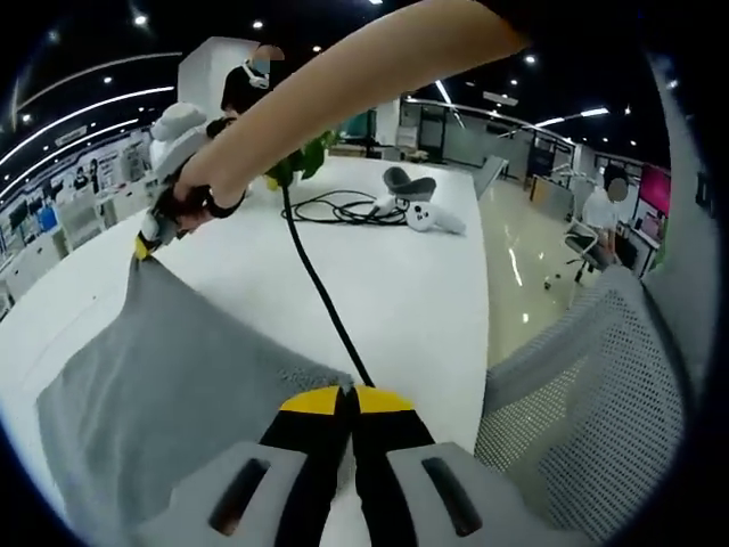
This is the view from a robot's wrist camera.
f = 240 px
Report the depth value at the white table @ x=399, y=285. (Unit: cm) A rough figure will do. 34cm
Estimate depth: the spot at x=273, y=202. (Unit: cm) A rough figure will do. 64cm
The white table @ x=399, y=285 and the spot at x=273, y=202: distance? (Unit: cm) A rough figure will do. 49cm
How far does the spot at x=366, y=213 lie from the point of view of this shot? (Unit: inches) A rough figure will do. 22in
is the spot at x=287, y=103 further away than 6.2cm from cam yes
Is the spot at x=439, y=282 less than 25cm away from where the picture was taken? no
